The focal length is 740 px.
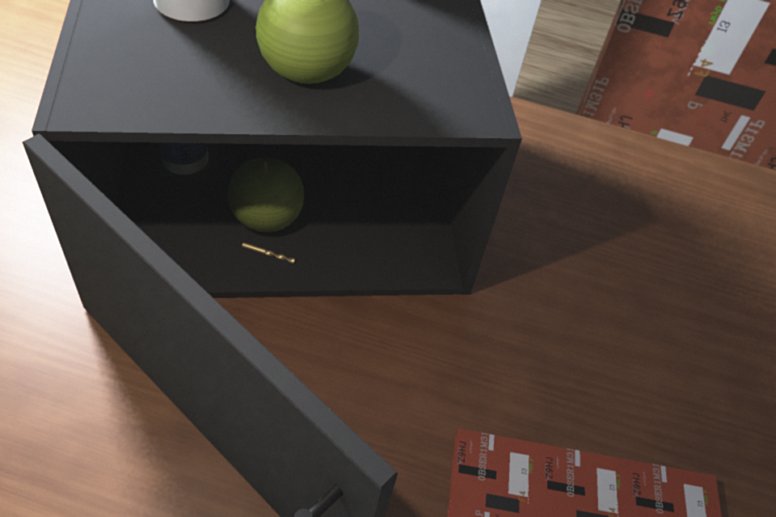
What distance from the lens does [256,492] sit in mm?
618

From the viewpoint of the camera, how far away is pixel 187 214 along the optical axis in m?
0.785

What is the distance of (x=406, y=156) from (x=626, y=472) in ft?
1.396

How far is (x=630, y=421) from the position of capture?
0.698 meters

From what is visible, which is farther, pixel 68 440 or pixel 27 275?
pixel 27 275

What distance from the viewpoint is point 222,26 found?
65.4cm

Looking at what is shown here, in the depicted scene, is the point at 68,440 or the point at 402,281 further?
the point at 402,281

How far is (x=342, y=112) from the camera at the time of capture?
59.9 centimetres

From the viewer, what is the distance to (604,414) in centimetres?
70.0

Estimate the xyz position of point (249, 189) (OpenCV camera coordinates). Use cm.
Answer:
(-13.6, -6.8, 72.9)

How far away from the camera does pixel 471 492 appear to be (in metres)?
0.625

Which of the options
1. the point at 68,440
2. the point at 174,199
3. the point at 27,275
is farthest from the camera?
the point at 174,199

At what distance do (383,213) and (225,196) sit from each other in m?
0.172

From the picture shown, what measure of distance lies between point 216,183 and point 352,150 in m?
0.163

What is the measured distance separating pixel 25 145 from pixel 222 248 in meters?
0.251

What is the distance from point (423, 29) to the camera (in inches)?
26.90

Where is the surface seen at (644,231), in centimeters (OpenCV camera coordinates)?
(29.6, -3.1, 85.5)

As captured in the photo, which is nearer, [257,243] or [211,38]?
[211,38]

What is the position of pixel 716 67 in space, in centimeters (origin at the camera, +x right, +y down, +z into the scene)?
(71.6, -41.7, 161.8)

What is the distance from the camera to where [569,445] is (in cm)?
67.6

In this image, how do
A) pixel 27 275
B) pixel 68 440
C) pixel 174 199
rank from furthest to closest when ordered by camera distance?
pixel 174 199
pixel 27 275
pixel 68 440

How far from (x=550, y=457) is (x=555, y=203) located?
326mm

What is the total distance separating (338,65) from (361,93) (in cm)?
3.9
